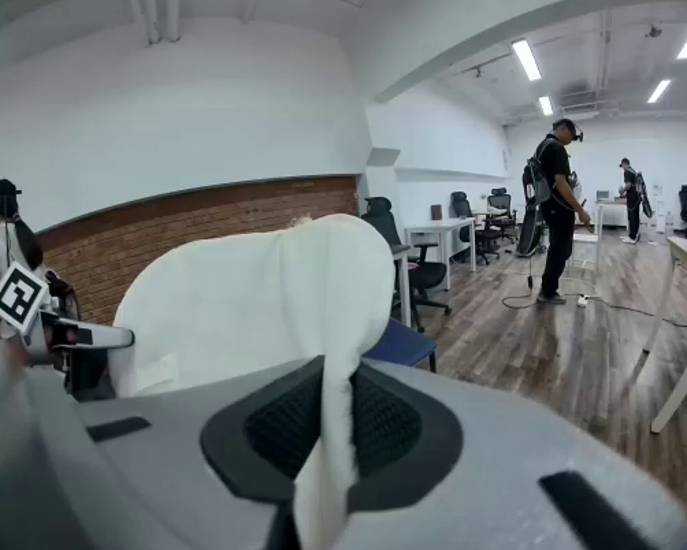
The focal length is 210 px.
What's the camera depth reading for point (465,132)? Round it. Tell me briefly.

Roughly 314 cm from the viewpoint.

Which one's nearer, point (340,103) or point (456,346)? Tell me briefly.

Point (456,346), I think.

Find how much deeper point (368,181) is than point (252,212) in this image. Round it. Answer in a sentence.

Point (368,181) sits 36 cm further back.

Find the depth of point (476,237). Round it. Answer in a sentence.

The camera is 295 cm from point (476,237).

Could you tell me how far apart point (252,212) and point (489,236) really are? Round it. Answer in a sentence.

It's about 330 cm.

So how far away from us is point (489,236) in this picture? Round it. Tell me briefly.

Roughly 284 cm.

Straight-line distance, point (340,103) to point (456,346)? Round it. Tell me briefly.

Approximately 247 cm.

